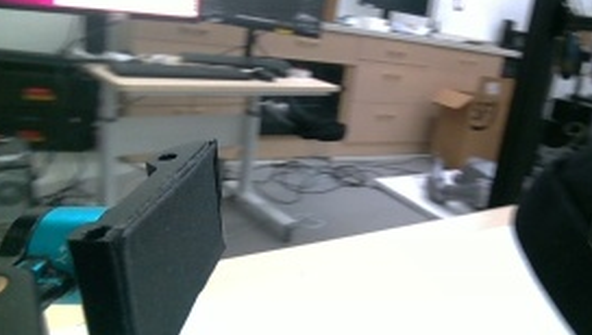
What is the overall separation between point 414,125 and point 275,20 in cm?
174.0

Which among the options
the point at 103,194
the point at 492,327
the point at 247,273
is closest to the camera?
the point at 492,327

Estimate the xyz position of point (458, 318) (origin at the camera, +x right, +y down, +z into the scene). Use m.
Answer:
(0.156, 0.145, 0.442)

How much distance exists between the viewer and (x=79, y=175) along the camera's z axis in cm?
241.1

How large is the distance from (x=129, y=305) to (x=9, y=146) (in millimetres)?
1854

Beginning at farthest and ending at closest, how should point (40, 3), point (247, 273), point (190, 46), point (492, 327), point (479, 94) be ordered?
point (479, 94) > point (190, 46) > point (40, 3) > point (247, 273) > point (492, 327)

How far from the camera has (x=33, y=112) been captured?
8.419ft

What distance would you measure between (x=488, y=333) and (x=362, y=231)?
1719 mm

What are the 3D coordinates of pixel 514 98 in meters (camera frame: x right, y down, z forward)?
(0.720, -0.225, 1.464)

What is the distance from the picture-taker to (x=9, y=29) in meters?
2.755

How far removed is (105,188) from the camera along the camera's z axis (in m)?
1.847

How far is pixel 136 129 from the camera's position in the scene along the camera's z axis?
6.038 feet

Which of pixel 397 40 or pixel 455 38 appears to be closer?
pixel 397 40

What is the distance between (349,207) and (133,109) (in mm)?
1203

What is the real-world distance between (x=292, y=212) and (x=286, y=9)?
0.922 metres

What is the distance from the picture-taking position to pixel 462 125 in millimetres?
3100

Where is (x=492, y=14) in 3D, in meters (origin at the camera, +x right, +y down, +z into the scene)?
(1.668, -1.302, 3.758)

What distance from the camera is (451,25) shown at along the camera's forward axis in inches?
143.19

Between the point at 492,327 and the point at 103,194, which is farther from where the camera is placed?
the point at 103,194

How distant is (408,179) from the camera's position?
2.793 metres

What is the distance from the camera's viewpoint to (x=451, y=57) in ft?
10.988

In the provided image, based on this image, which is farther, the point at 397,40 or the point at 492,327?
the point at 397,40

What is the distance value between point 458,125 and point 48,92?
2.424 m
